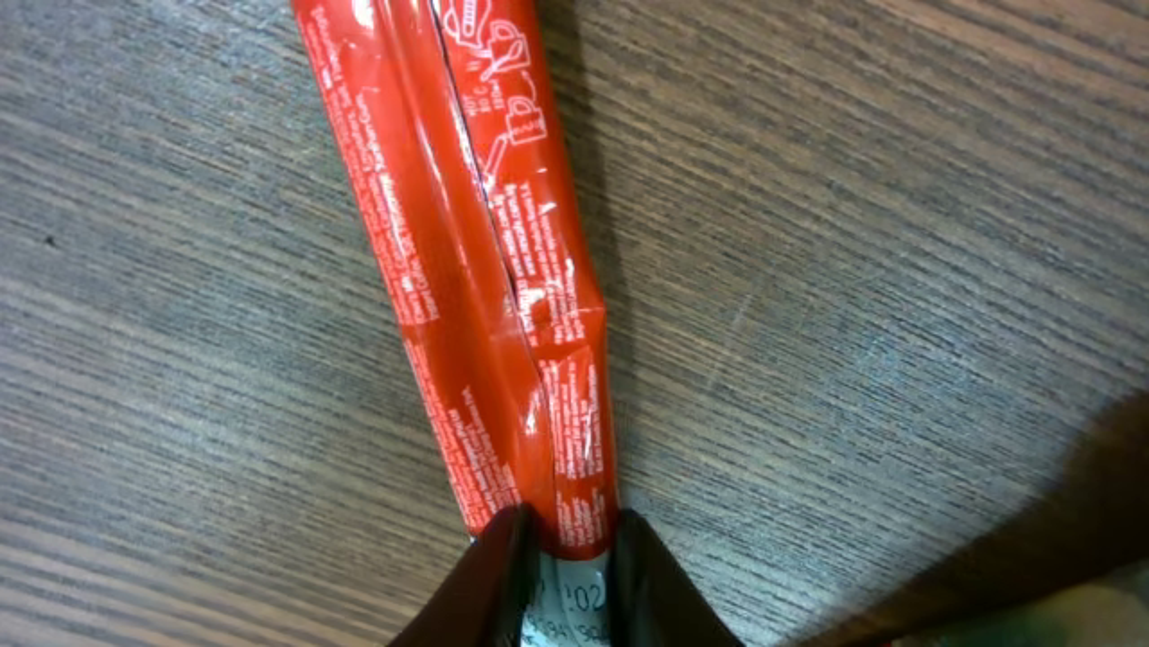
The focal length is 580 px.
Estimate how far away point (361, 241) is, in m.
0.088
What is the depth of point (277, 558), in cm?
10.6
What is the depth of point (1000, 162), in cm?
8.3
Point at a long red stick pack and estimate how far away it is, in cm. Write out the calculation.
Pixel: (428, 65)
Opposite edges: (390, 295), (583, 238)
Size in pixels = sqrt((583 - 390)^2 + (295 - 238)^2) = 201 px
Real size ≈ 2.8 cm
Distance = focal length * real size / size in pixels = 580 * 2.8 / 201 = 8.1 cm
